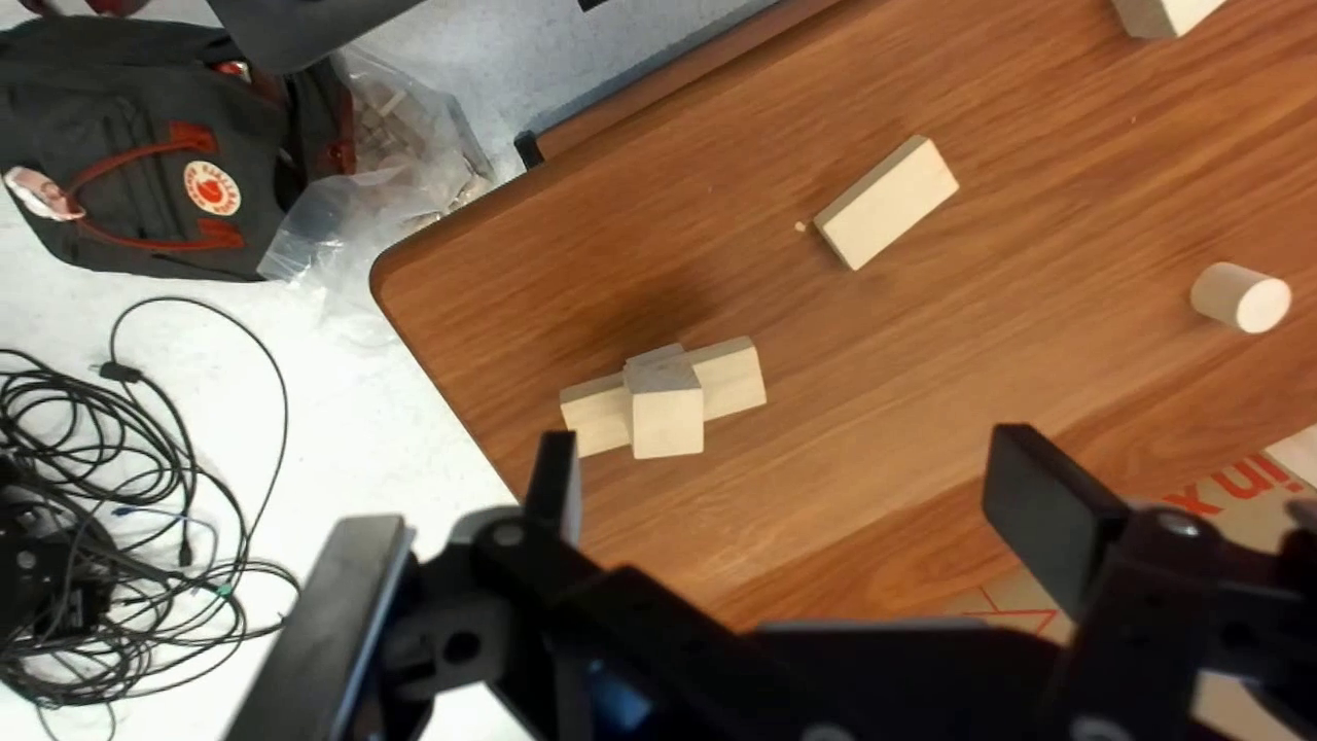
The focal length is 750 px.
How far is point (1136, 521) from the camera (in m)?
0.120
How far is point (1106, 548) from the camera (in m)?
0.123
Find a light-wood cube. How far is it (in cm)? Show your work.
Position in the image: (908, 186)
Endpoints: (833, 246), (941, 158)
Size in the image = √((941 − 833)² + (246 − 158)²) = 139 px
Real size ≈ 5.9 cm
Distance from the camera = focal length × real size / size in the image = 750 × 5.9 / 139 = 31.8 cm
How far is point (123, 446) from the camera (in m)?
1.151
